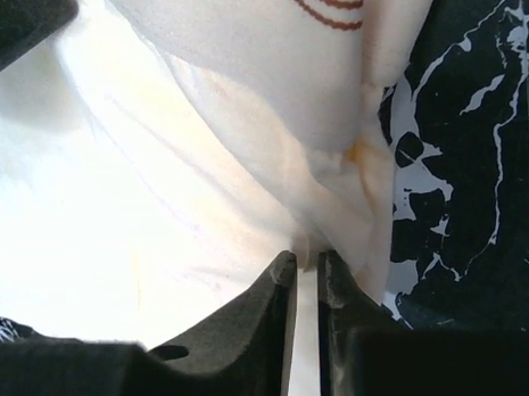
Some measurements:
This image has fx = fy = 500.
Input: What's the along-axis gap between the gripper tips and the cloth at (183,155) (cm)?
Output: 2.4
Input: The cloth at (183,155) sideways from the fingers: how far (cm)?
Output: left by 3.6
